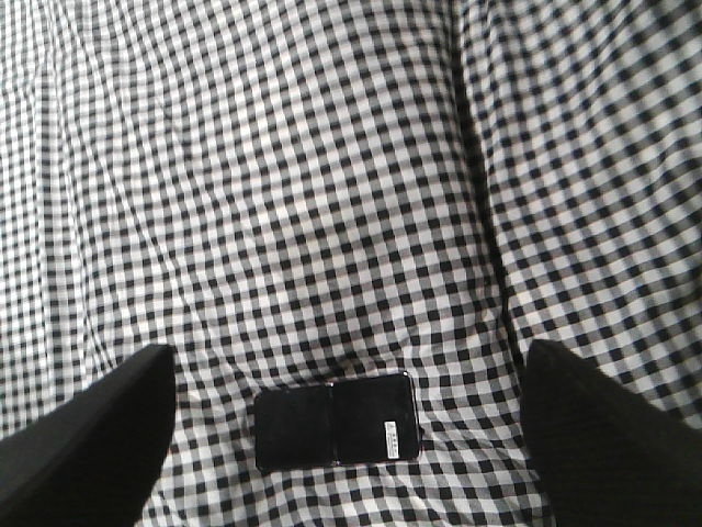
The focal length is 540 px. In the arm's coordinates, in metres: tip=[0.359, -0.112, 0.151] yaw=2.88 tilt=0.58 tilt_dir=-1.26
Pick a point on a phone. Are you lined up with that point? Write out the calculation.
Phone: pixel (337, 424)
Where the gripper would land: (489, 329)
Gap right in the picture ≈ -0.145 m
Gap up in the picture ≈ -0.096 m
Picture right, in the arm's axes = (cos(yaw), sin(yaw)) = (cos(2.88), sin(2.88)) = (-0.966, 0.259)
Picture up, in the arm's axes = (-sin(yaw), cos(yaw)) = (-0.259, -0.966)
Move = gap right × picture right + gap up × picture up = -0.145 × (-0.966, 0.259) + (-0.096) × (-0.259, -0.966) = (0.165, 0.055) m
New position = tip + move = (0.359, -0.112) + (0.165, 0.055) = (0.524, -0.057) m
Distance to move = √(0.165² + 0.055²) = 0.174 m
Lined up (within 0.02 m)? 0.174 ≥ 0.02, so no
